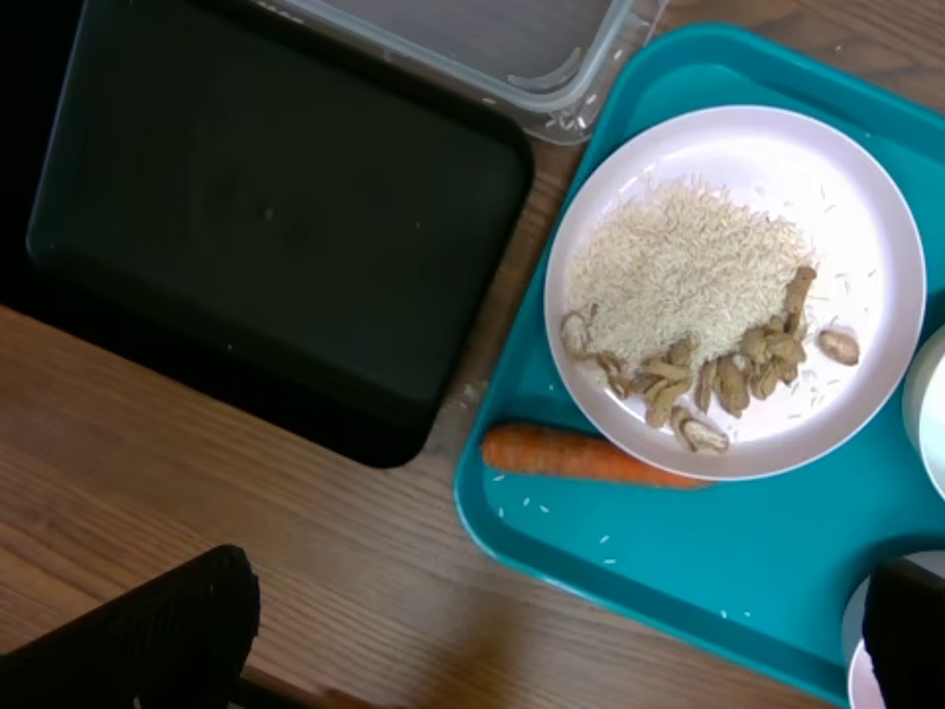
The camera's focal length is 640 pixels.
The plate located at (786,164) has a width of 19cm.
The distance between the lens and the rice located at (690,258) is 33cm.
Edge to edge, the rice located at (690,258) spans 9cm.
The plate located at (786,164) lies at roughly 31cm from the camera.
